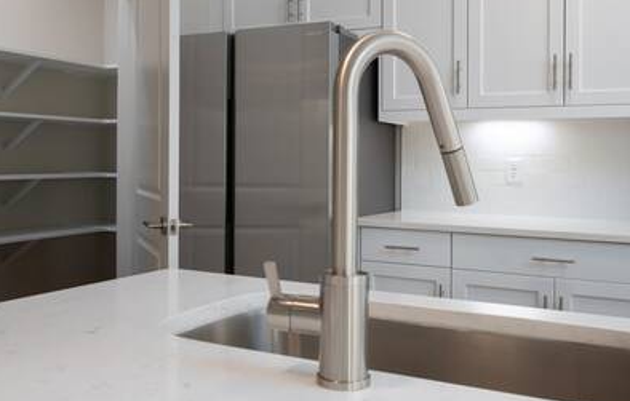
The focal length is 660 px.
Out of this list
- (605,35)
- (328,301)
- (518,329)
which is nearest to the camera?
(328,301)

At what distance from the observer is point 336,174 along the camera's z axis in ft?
2.31

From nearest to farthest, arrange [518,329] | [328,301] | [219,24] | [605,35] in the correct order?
[328,301]
[518,329]
[605,35]
[219,24]

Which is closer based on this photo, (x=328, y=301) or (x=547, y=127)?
(x=328, y=301)

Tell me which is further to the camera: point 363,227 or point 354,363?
point 363,227

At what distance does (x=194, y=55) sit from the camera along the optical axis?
2.91m

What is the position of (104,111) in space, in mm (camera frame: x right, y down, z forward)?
(-1323, -563, 4083)

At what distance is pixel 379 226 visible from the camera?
2.78 meters

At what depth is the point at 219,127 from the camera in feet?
9.32

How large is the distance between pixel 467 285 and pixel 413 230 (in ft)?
0.99

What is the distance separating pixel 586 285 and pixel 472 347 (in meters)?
1.50

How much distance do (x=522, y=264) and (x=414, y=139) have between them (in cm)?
98

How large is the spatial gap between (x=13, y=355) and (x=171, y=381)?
9.4 inches

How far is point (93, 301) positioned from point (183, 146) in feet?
6.04

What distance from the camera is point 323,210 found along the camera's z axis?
2.67 meters

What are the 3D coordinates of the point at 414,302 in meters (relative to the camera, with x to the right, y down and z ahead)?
(0.18, 0.18, 1.18)

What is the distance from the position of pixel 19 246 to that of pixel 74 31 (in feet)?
4.45

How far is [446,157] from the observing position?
728mm

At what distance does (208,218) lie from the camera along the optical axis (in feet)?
9.41

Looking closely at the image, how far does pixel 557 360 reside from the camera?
3.40ft

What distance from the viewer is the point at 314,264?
2.72m

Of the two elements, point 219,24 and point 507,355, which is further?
point 219,24

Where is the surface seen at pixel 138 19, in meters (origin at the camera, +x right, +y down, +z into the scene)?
(-0.73, -0.75, 2.69)
